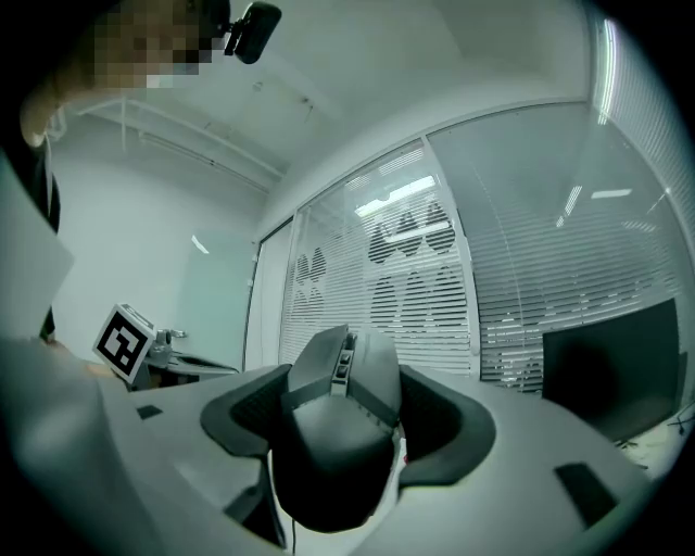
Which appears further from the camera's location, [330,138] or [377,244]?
[330,138]

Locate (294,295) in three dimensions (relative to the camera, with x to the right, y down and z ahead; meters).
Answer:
(-0.419, 0.113, 1.246)

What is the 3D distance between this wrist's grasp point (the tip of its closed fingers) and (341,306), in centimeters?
82.9

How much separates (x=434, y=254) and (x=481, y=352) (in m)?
0.429

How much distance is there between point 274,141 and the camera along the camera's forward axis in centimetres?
161.5

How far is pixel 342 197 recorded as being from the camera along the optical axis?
1.140m

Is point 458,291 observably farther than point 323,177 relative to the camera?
No

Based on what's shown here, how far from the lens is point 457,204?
607 millimetres

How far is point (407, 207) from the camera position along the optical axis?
794 millimetres

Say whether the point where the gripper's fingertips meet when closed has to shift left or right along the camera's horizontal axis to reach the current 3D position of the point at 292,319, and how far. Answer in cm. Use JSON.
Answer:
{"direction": "left", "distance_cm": 41.6}

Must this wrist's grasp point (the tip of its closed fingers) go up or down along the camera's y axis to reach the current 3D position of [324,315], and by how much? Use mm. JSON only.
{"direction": "down", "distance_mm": 158}

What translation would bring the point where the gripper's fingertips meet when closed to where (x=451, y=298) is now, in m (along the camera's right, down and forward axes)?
(0.411, 0.012, 0.475)

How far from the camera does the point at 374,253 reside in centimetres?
87.5

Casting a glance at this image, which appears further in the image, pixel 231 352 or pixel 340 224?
pixel 231 352

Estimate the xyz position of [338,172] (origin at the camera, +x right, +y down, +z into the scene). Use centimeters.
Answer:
(-8.3, -90.9, 121.1)

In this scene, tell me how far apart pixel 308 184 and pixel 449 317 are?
63.78 inches

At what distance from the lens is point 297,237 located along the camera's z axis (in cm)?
138.9

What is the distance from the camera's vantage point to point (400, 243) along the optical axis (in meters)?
0.787

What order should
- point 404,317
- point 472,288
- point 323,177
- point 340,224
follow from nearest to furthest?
point 472,288 < point 404,317 < point 340,224 < point 323,177

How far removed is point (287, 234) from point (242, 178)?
53.04 inches

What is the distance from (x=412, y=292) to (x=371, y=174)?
85.4cm

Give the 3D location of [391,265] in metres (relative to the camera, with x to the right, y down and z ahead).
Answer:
(0.214, -0.079, 0.795)

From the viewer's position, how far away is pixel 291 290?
4.236 feet

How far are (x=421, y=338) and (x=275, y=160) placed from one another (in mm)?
2642

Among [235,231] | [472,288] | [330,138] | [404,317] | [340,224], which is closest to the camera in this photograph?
[472,288]

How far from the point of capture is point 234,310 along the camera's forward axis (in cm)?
163.2

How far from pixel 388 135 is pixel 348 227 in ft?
2.622
